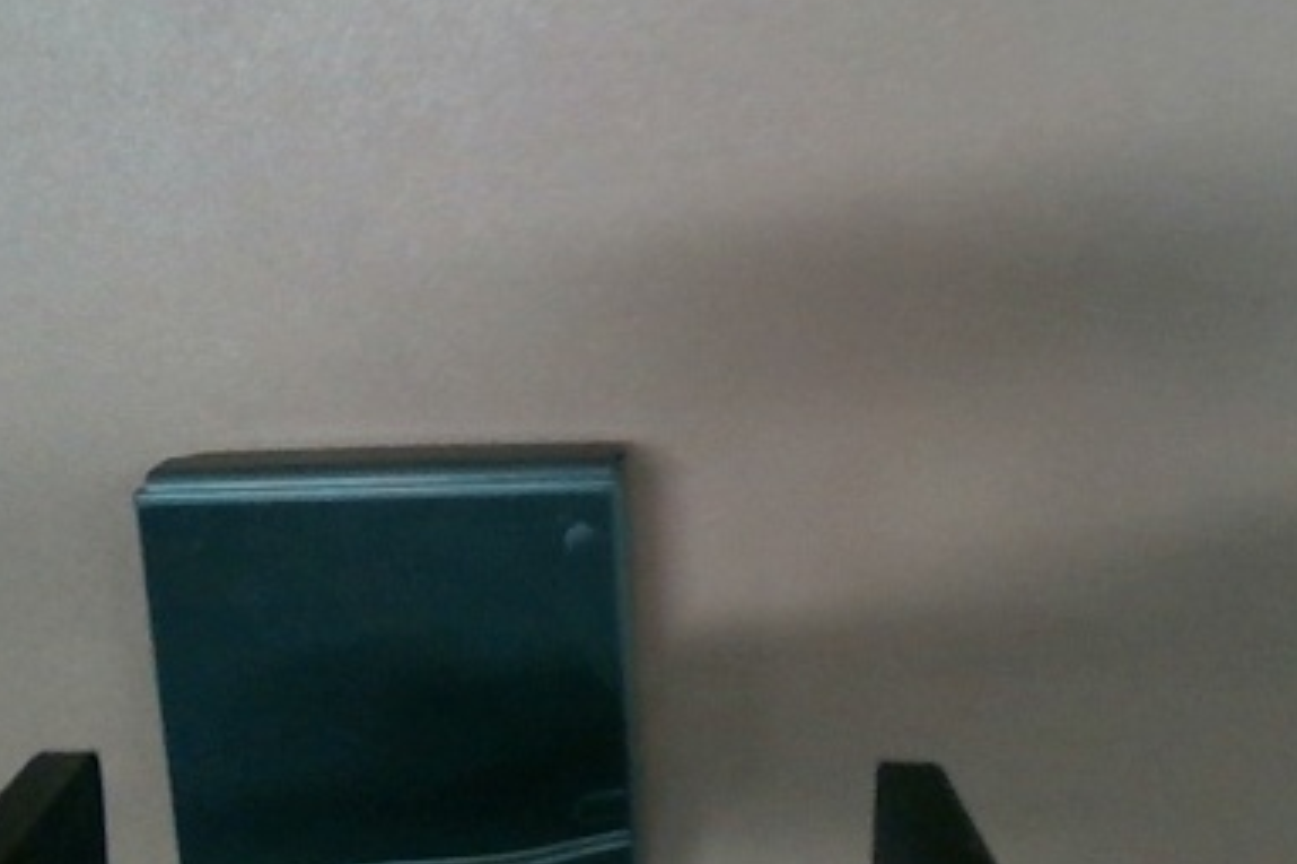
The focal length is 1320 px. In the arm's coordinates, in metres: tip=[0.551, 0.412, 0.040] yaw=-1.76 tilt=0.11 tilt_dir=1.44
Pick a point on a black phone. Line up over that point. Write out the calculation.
Black phone: pixel (391, 703)
Going straight down, the gripper lands at: (534, 696)
Error right in the picture ≈ -0.022 m
Error up in the picture ≈ -0.002 m
Picture right, in the arm's axes = (cos(yaw), sin(yaw)) = (cos(-1.76), sin(-1.76)) = (-0.188, -0.982)
Picture up, in the arm's axes = (-sin(yaw), cos(yaw)) = (0.982, -0.188)
Move = error right × picture right + error up × picture up = -0.022 × (-0.188, -0.982) + (-0.002) × (0.982, -0.188) = (0.002, 0.022) m
Target = tip + move = (0.551, 0.412) + (0.002, 0.022) = (0.553, 0.434) m
Distance to move = √(0.002² + 0.022²) = 0.022 m
Lined up before moving (within 0.02 m)? 0.022 ≥ 0.02, so no
